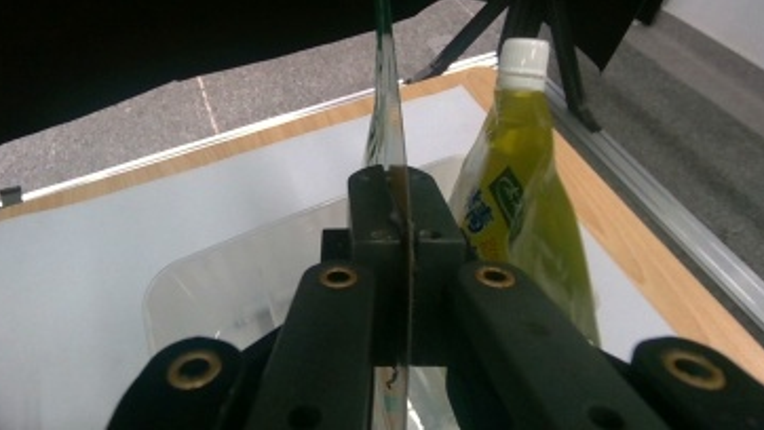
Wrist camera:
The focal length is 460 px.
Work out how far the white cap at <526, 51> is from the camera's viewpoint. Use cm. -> About 19.0 centimeters from the camera.
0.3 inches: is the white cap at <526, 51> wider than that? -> Yep.
